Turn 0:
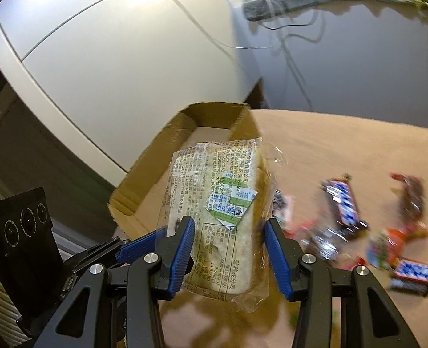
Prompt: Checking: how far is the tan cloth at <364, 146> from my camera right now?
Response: 204 millimetres

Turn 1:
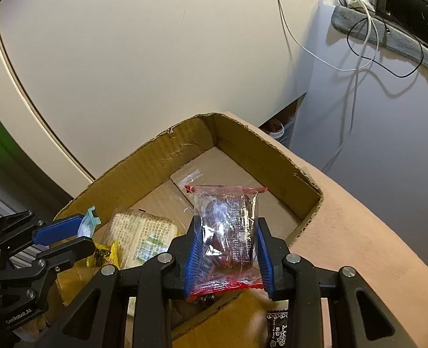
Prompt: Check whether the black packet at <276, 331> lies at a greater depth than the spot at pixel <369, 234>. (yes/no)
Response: no

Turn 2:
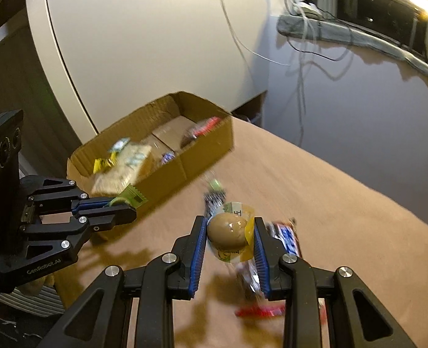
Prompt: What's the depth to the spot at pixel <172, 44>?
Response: 353 millimetres

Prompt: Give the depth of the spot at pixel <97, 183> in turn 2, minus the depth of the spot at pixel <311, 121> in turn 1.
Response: -355 millimetres

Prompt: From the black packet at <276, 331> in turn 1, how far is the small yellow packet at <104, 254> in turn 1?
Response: 175 millimetres

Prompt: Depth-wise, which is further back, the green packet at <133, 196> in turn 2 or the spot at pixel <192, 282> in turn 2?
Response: the green packet at <133, 196> in turn 2

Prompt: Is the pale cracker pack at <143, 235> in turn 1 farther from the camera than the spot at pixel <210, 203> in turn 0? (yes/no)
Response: yes

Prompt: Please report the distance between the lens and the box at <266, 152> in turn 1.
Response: 185 millimetres

